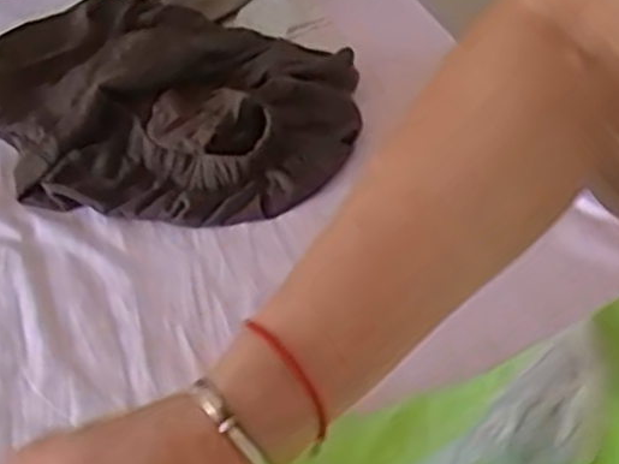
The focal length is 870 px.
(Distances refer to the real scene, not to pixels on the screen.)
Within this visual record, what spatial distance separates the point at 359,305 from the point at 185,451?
8.2 cm

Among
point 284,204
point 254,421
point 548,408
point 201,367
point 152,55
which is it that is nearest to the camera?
point 254,421

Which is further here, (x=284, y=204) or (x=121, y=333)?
(x=284, y=204)

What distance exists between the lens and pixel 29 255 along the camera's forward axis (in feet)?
2.42

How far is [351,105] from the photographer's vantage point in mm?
833

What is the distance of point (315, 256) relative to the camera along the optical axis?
34.0 cm

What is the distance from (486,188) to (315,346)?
0.293ft

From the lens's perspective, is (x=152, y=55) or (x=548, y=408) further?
(x=152, y=55)

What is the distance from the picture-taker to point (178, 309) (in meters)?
0.70

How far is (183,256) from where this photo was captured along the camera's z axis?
731 mm

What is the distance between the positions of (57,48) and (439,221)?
655 mm

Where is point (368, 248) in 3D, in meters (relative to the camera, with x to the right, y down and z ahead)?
(0.023, 0.006, 0.332)

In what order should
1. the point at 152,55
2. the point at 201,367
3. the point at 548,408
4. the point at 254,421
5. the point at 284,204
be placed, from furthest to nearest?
the point at 152,55, the point at 284,204, the point at 201,367, the point at 548,408, the point at 254,421

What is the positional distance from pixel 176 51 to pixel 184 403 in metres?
0.60

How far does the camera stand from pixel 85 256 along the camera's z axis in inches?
28.75

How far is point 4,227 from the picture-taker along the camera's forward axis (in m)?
0.76

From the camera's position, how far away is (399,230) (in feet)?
1.09

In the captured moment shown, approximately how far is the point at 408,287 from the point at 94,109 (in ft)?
1.80

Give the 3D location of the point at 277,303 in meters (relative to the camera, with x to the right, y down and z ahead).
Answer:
(-0.012, 0.028, 0.336)

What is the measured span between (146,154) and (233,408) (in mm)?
505

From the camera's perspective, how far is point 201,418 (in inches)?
12.53

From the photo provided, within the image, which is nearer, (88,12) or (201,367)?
(201,367)

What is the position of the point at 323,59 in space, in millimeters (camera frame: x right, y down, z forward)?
(15, -173, 872)
